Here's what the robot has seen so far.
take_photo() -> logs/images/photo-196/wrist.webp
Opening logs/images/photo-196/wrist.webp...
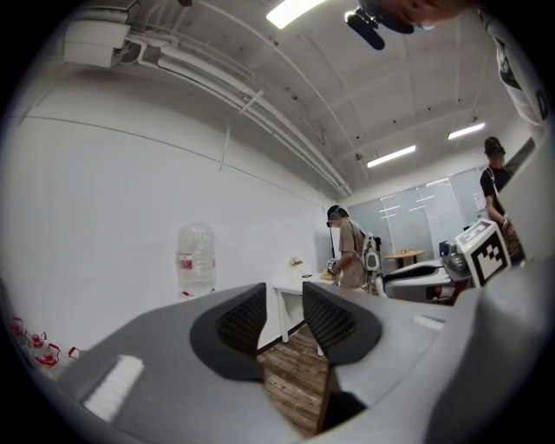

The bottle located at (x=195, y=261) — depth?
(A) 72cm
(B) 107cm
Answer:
A
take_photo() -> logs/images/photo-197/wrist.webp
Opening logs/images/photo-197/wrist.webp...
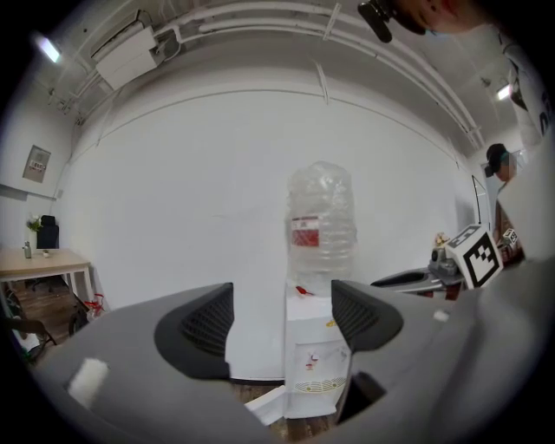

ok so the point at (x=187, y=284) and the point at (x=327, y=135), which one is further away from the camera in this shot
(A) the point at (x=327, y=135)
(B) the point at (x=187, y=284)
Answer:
A
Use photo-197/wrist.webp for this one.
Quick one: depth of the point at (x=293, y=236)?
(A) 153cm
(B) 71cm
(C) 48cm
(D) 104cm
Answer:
C
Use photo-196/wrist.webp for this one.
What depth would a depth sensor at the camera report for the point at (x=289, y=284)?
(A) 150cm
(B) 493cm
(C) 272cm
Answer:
A
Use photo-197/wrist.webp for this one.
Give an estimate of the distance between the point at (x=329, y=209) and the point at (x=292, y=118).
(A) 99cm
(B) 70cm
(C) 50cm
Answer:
B
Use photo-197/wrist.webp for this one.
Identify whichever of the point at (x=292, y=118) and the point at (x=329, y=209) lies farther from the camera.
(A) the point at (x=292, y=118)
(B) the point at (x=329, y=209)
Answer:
A
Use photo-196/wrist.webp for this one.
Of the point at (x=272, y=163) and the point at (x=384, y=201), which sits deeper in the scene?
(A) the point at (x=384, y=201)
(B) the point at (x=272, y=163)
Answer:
A
